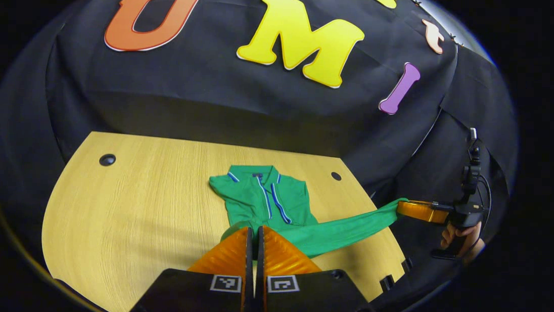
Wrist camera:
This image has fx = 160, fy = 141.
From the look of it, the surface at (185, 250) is 228 mm from the camera.
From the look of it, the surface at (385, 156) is 644 mm from the camera.
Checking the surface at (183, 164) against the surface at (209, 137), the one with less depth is the surface at (183, 164).
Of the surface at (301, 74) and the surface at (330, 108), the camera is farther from the surface at (330, 108).
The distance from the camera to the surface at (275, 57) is 366 mm.
